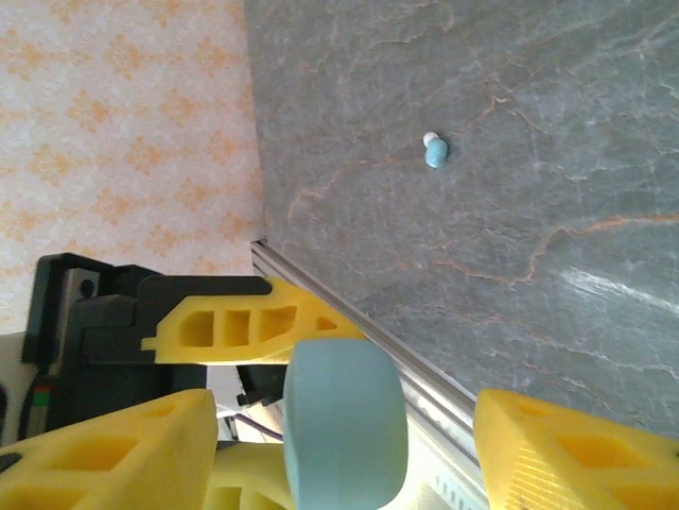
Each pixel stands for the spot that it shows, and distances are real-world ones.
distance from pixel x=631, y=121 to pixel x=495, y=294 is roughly 146 mm
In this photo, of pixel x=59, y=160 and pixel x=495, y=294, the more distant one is pixel x=59, y=160.
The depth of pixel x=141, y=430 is 71 mm.
